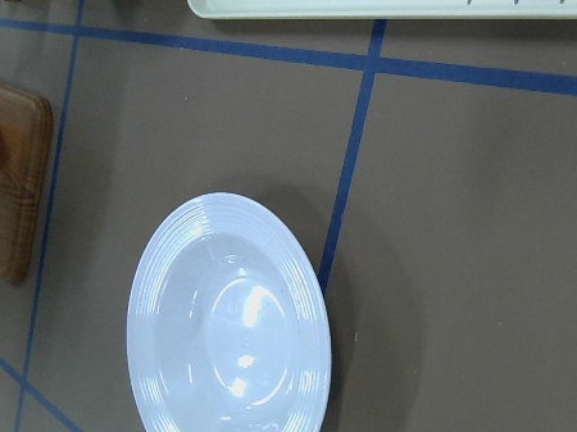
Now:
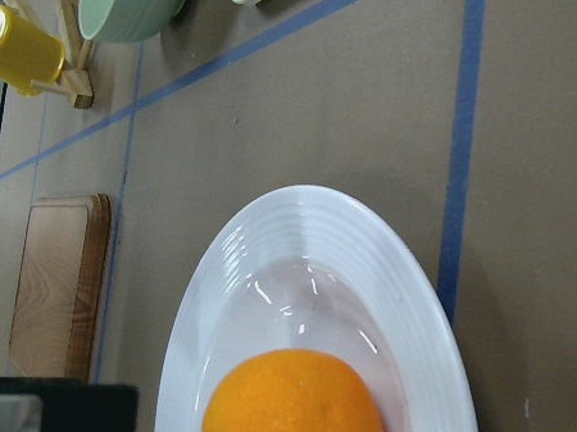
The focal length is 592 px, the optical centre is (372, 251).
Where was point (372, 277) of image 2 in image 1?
[286, 266]
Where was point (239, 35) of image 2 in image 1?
[191, 28]
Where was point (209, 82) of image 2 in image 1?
[162, 53]
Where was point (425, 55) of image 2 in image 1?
[328, 126]
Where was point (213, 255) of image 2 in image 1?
[178, 215]
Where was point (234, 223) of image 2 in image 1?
[195, 201]
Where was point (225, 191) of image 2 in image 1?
[174, 149]
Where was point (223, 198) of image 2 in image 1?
[173, 154]
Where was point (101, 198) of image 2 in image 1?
[43, 103]
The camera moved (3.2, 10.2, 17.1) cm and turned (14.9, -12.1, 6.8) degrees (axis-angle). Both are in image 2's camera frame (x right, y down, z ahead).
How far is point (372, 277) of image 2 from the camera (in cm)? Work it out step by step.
In image 1: (286, 266)
Lens distortion: small
With the camera's turn undone = (286, 266) rotated by (-14.9, 12.1, -6.8) degrees = (423, 427)
Shift in y = 427 − 277 = 150 px
Pixels from centre = 427 − 251 = 176 px
Depth = (focal length × move down − pixels from centre × move ahead) ÷ shift = (592 × 10.2 − 176 × 17.1) ÷ 150 = (6038.4 − 3009.6) ÷ 150 = 3028.8 ÷ 150 = 20.2 cm
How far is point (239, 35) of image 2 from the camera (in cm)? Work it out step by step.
In image 1: (191, 28)
Lens distortion: small
With the camera's turn undone = (191, 28) rotated by (-14.9, 12.1, -6.8) degrees = (314, 211)
Shift in y = 211 − 35 = 176 px
Pixels from centre = 211 − 251 = -40 px
Depth = (focal length × move down − pixels from centre × move ahead) ÷ shift = (592 × 10.2 − (-40) × 17.1) ÷ 176 = (6038.4 − (-684)) ÷ 176 = 6722.4 ÷ 176 = 38.2 cm
